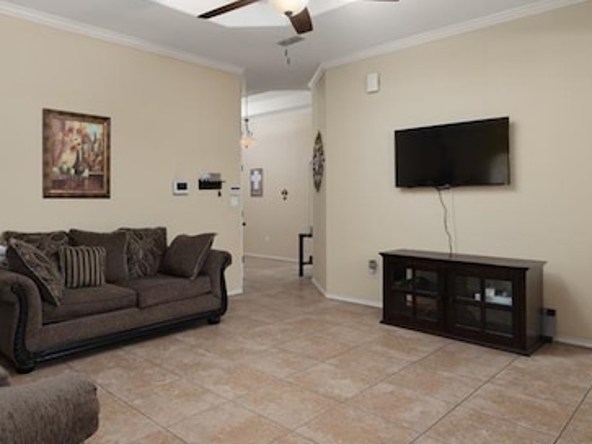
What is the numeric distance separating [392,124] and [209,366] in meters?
3.25

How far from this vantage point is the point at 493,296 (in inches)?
165

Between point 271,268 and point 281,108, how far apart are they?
10.3 ft

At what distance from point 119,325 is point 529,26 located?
437cm

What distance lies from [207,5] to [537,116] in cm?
311

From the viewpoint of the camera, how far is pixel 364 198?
18.1 feet

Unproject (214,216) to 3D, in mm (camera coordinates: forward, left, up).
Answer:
(5586, 1023, 75)

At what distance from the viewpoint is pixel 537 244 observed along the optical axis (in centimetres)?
450

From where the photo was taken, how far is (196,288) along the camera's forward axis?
4317 millimetres

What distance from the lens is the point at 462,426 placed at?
9.02 feet

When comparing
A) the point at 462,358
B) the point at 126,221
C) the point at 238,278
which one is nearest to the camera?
the point at 462,358

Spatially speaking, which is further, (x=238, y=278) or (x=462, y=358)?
(x=238, y=278)

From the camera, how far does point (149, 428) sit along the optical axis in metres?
2.48

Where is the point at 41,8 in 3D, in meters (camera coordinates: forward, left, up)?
(3.70, 2.24, 1.88)

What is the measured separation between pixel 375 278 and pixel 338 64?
2.55m

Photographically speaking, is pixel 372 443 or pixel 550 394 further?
pixel 550 394

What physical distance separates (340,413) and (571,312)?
2587 millimetres

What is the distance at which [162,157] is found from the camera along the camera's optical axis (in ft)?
16.3

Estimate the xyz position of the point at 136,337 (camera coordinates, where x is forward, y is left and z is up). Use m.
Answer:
(3.91, 1.41, -1.00)

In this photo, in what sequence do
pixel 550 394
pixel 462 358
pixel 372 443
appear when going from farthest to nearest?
pixel 462 358
pixel 550 394
pixel 372 443

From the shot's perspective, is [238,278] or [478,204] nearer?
[478,204]

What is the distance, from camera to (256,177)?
9487 millimetres

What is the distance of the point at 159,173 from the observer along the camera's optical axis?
16.2 ft
